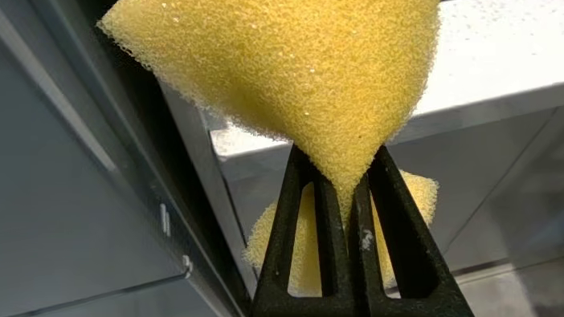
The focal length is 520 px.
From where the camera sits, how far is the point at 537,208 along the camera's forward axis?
2.370 feet

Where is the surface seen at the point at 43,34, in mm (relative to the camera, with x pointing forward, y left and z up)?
(213, 96, 50)

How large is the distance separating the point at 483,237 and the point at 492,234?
0.048ft

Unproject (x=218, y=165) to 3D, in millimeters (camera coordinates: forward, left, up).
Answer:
(393, 47, -5)

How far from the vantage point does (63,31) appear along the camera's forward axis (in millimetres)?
219

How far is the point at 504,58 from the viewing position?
400 millimetres

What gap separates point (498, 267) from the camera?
1044 millimetres

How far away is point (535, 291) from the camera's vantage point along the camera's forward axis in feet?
3.370

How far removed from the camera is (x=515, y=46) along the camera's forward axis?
0.405 metres

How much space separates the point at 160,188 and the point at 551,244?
2.784ft

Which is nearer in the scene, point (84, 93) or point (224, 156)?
point (84, 93)

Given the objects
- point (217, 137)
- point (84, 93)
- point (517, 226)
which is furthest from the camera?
point (517, 226)

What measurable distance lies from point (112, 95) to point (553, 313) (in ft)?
3.373

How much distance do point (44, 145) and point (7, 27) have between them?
69 mm

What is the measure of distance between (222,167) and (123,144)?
4.40 inches

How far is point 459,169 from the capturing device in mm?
536

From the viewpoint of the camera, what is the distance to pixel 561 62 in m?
0.396

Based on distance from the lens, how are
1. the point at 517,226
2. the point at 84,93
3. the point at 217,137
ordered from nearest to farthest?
the point at 84,93 < the point at 217,137 < the point at 517,226

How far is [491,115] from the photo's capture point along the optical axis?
0.411 m

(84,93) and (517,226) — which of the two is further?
(517,226)

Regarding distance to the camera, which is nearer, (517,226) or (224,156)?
(224,156)

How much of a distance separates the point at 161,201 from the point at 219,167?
5.9 centimetres

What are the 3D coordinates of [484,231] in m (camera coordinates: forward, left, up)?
(0.777, -0.306, -0.110)
